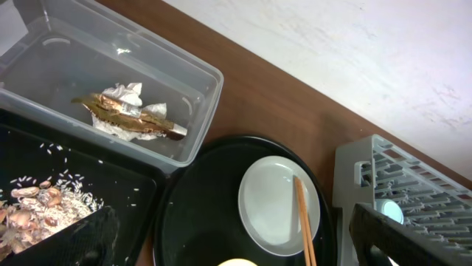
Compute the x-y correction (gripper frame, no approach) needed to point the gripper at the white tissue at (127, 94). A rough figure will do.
left: 176 millimeters / down: 40 millimeters
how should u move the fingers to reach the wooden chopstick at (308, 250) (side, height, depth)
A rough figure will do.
right: 135 millimeters / down: 323 millimeters / forward: 236 millimeters
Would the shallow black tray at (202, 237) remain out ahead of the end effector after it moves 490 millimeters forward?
no
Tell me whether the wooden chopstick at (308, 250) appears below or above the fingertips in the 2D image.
below
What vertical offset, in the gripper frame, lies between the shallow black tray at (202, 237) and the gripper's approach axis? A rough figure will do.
down: 265 millimeters
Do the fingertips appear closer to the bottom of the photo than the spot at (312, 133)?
yes
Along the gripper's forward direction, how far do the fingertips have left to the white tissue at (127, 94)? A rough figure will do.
299 millimeters
